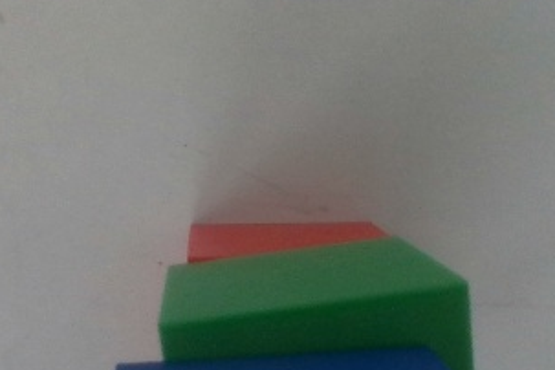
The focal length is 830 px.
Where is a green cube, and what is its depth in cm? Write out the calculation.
Pixel: (354, 295)
Edge pixels: (164, 288), (467, 317)
Span in the image = sqrt((467 - 164)^2 + (317 - 288)^2) = 304 px
Physical span: about 6.2 cm
Depth = focal length * physical span / span in the image = 830 * 6.2 / 304 = 16.9 cm
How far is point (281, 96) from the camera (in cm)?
21.8
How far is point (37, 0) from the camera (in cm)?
19.9
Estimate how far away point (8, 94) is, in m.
0.20
